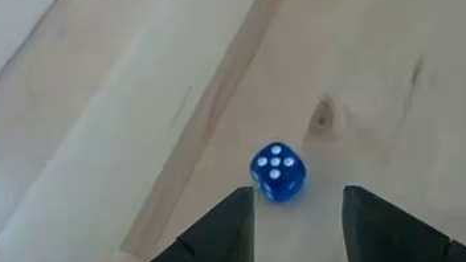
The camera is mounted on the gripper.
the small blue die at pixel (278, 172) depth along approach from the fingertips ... 1 inch
